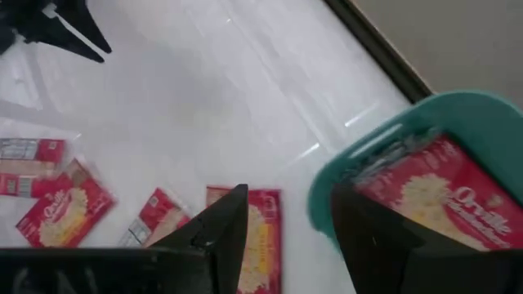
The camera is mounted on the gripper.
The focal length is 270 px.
The teal basket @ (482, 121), left or right of the fingertips, and how much?

7.2 in to the right

How far forward of the tool tip is the teal basket, along the tool axis?

About 5.1 in

